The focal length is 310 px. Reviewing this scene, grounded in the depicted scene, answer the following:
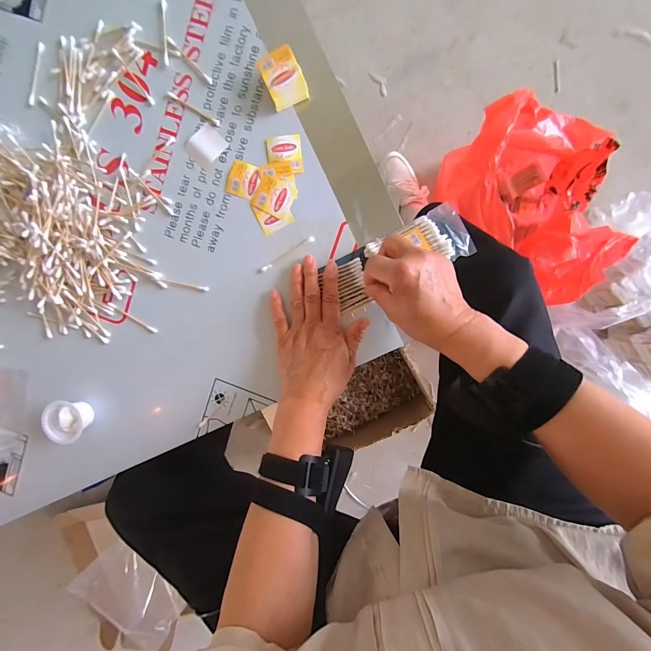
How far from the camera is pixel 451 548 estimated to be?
26.3cm

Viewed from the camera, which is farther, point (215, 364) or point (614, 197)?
point (614, 197)

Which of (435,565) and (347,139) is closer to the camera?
(435,565)

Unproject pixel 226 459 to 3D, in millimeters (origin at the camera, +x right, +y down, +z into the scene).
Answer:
(-137, 185, 429)

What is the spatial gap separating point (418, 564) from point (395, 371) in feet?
1.756

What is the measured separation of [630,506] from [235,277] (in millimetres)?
406

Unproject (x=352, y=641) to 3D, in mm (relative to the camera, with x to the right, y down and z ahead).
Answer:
(17, 201, 197)

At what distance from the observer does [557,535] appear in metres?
0.273

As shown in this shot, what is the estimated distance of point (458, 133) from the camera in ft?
2.517

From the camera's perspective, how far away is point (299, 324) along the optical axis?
0.358 metres

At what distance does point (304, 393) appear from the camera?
33.1 centimetres

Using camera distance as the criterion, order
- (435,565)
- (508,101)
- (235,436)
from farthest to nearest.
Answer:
(508,101) → (235,436) → (435,565)

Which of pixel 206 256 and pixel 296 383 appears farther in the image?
pixel 206 256

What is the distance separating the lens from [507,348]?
26.2 centimetres

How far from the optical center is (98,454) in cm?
41.0

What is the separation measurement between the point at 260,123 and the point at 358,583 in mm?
494

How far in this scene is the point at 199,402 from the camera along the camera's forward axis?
1.303ft

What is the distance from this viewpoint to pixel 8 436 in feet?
1.371

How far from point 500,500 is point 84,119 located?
0.643 metres

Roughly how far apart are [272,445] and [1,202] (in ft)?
1.497

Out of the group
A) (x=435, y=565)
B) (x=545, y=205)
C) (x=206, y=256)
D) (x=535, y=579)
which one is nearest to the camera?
(x=535, y=579)

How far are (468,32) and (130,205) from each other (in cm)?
89.0

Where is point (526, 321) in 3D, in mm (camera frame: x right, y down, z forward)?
(223, -5, 346)
